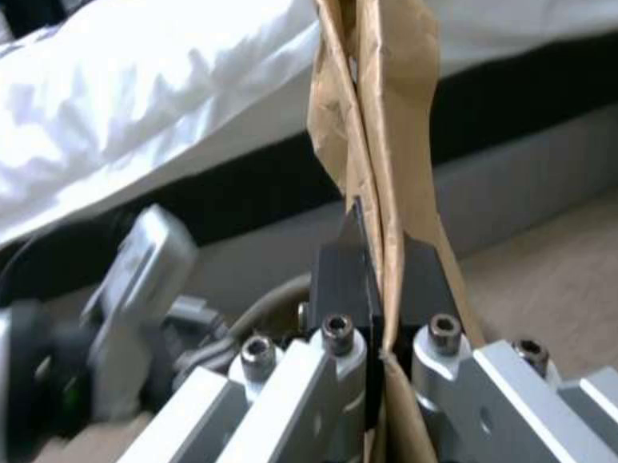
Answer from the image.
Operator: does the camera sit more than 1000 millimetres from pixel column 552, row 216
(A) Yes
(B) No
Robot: B
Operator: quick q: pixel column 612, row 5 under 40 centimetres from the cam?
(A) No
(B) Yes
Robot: A
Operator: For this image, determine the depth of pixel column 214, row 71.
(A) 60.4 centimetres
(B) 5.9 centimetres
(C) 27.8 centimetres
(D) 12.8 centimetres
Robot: A
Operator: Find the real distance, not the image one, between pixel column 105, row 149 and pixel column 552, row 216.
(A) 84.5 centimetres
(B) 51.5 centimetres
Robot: A
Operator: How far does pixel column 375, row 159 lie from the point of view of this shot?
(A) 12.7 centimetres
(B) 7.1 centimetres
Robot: A
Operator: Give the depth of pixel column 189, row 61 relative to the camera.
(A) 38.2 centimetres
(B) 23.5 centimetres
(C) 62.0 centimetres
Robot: C
